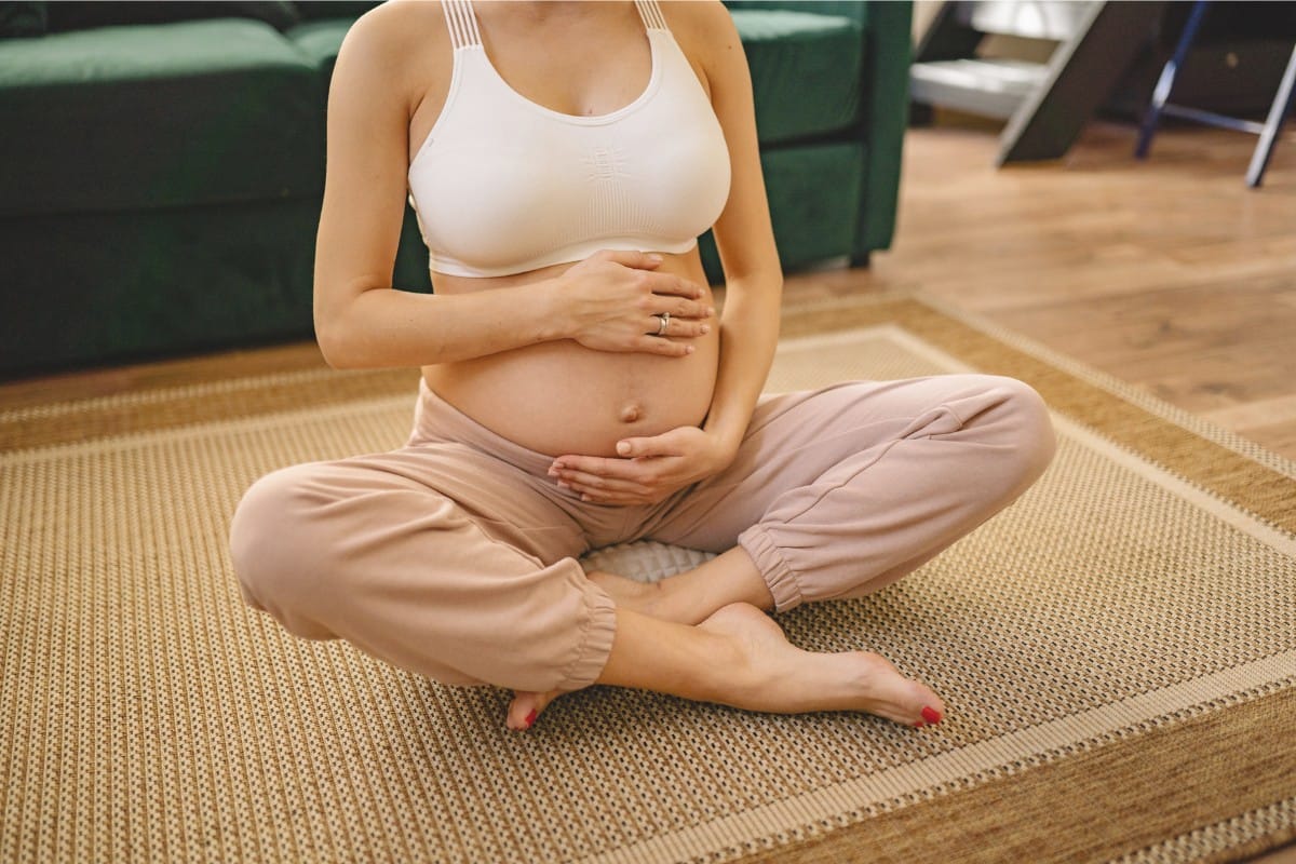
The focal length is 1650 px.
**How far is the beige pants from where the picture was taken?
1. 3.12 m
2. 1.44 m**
2

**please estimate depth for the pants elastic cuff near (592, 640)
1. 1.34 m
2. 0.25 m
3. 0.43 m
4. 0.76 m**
1

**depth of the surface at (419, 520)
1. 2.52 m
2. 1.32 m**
2

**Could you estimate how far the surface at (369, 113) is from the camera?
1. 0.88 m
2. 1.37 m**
2

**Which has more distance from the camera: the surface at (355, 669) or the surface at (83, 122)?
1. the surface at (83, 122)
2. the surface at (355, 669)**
1

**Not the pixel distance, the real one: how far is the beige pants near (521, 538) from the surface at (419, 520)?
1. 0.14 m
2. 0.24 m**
1

